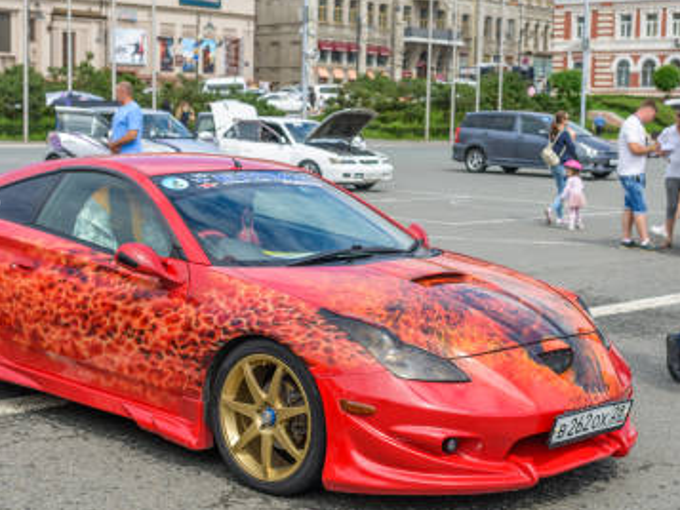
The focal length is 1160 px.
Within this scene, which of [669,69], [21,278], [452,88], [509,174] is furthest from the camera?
[669,69]

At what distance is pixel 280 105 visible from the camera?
6036cm

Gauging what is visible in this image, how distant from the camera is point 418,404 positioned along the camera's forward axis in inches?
173

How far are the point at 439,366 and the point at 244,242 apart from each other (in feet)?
4.30

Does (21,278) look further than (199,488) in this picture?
Yes

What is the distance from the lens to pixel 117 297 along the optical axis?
17.7 feet

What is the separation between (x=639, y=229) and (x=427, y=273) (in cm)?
990

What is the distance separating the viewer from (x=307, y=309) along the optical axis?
15.6 feet

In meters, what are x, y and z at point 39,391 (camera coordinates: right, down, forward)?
(-1.61, 0.73, 6.23)

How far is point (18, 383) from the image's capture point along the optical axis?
6028 mm

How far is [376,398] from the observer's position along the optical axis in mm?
4433

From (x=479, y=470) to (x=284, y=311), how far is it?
101 centimetres

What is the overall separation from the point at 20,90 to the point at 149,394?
43.3m

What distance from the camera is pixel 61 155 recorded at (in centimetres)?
2382

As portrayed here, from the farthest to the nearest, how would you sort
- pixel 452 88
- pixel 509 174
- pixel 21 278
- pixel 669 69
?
1. pixel 669 69
2. pixel 452 88
3. pixel 509 174
4. pixel 21 278

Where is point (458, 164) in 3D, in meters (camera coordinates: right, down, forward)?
(3.61, -2.77, 35.55)

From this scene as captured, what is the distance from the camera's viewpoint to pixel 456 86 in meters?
61.2

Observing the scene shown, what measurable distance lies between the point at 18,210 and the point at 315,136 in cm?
1975

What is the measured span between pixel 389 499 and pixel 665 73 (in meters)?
74.0

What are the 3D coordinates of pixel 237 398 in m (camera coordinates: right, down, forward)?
(-0.44, 0.61, 4.95)

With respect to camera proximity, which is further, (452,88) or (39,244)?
(452,88)

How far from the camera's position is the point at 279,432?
15.7ft

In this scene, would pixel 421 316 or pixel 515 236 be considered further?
pixel 515 236
